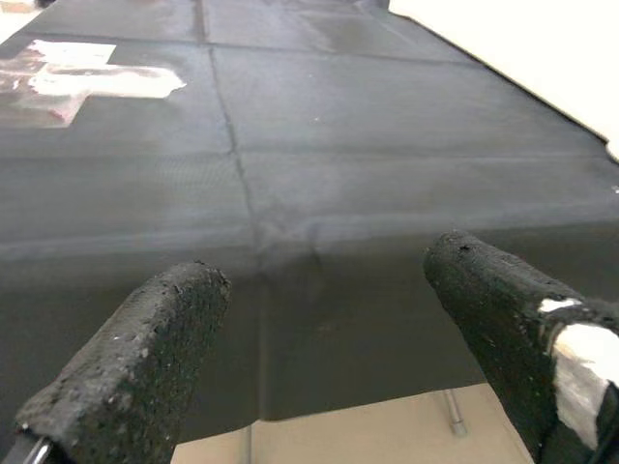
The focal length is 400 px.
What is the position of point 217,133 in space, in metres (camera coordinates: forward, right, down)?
(0.222, -0.056, -0.056)

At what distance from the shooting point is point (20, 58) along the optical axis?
27.0 centimetres

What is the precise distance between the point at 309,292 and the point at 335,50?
0.320m

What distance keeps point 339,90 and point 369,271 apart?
193mm

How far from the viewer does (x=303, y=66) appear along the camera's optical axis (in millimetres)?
348

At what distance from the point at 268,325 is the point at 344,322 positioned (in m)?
0.035

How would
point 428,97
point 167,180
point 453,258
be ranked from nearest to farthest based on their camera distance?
point 453,258
point 167,180
point 428,97

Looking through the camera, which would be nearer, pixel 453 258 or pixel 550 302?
pixel 550 302

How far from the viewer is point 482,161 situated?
23.9 centimetres

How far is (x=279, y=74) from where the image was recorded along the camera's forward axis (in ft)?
1.053

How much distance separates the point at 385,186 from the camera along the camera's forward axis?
20.2 centimetres

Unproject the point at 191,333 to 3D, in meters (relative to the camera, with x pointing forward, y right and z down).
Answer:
(0.079, -0.025, 0.020)

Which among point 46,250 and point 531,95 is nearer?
point 46,250

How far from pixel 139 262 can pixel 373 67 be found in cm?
31.0

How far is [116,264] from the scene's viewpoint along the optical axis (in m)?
0.140

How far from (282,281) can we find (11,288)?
0.304 feet

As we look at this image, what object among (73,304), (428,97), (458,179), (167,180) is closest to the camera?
(73,304)

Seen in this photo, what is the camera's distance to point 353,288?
168mm

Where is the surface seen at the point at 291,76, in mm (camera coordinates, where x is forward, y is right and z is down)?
(320, -19, -128)

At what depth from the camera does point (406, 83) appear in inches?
13.60

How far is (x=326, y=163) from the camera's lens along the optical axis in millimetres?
213

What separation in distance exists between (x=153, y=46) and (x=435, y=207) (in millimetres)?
285
